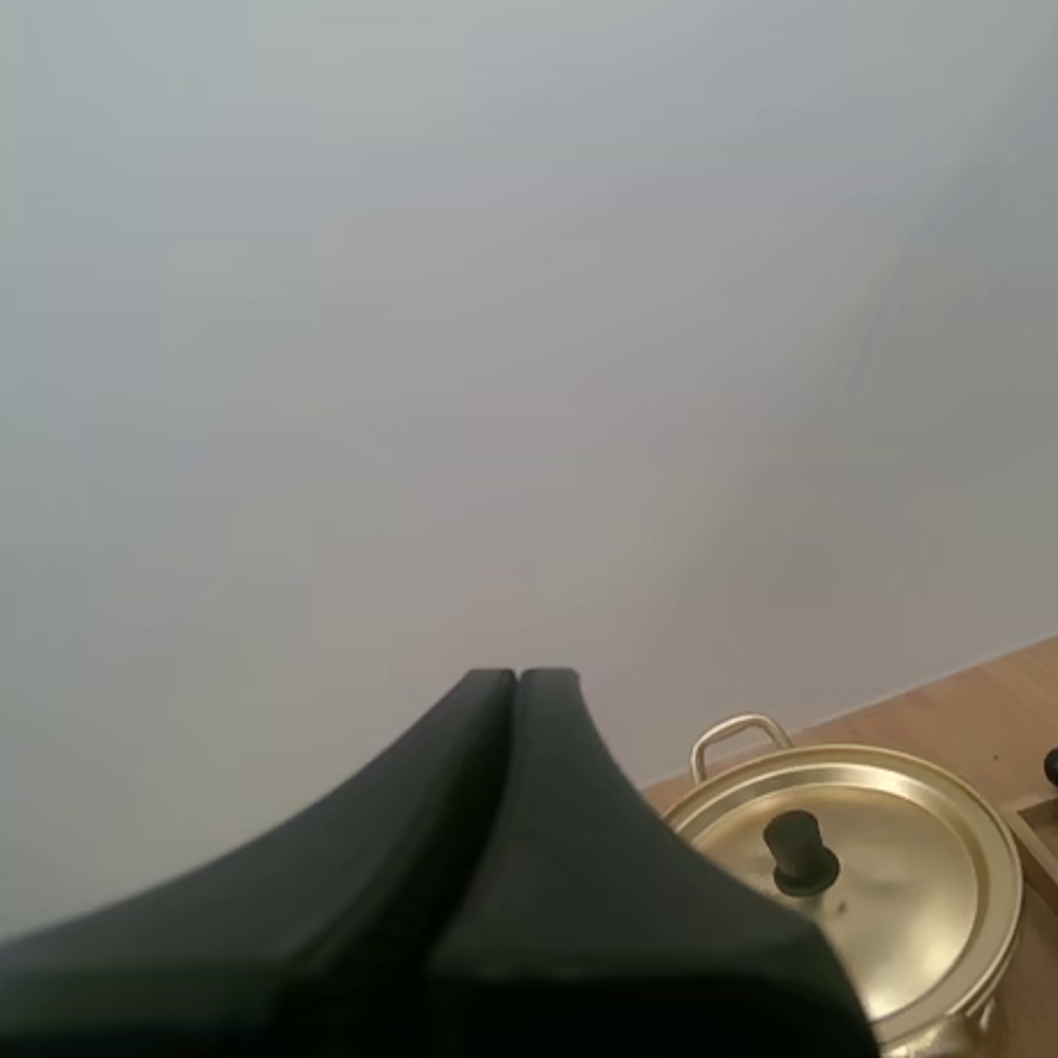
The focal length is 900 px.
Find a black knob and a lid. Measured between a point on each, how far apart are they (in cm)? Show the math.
Black knob: at (807, 867), depth ≈ 36.5 cm
Lid: at (865, 837), depth ≈ 38.6 cm
Offset across the image ≈ 3.0 cm
Depth offset = 38.6 − 36.5 = 2.1 cm
Straight-line distance = √(offset across the image² + depth offset²) = √(3.0² + 2.1²) = 3.7 cm
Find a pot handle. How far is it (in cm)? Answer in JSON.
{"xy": [735, 724], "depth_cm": 46.5}
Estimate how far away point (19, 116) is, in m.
0.420
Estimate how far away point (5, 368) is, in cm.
45.4
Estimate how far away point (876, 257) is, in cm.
50.2
